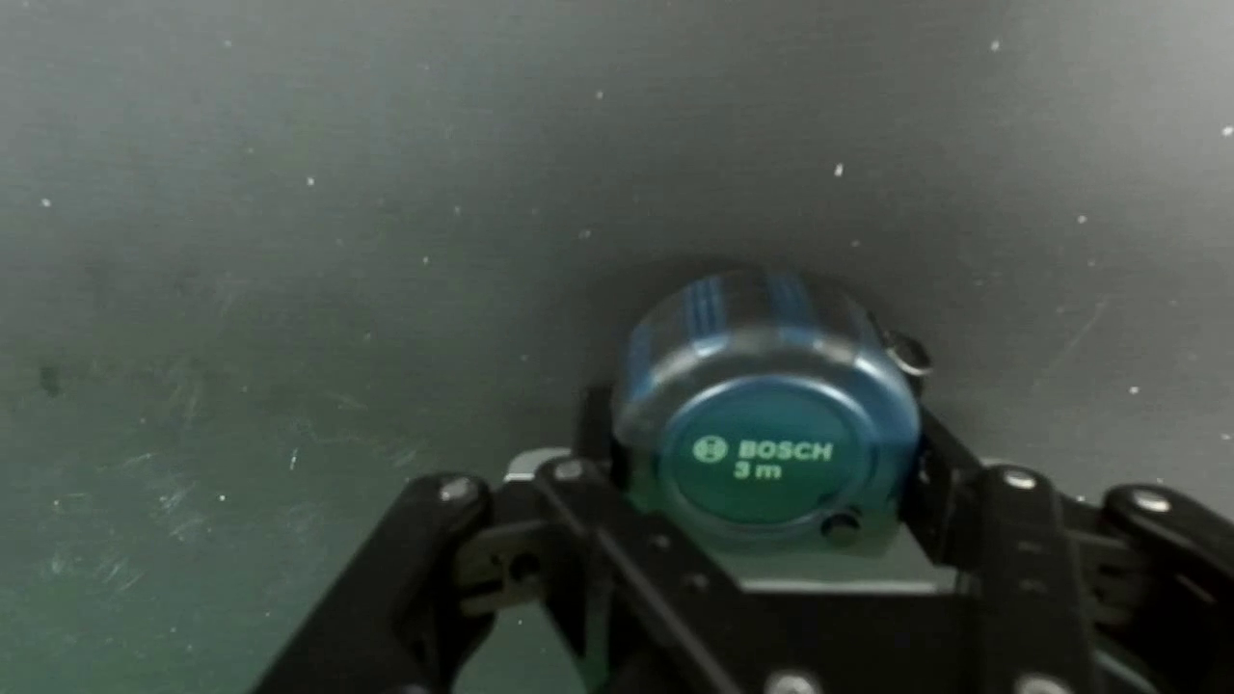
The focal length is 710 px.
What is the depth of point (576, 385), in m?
0.175
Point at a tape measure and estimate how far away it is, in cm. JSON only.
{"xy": [764, 396], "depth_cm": 13.0}
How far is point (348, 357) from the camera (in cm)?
17.7
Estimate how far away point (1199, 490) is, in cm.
17.4
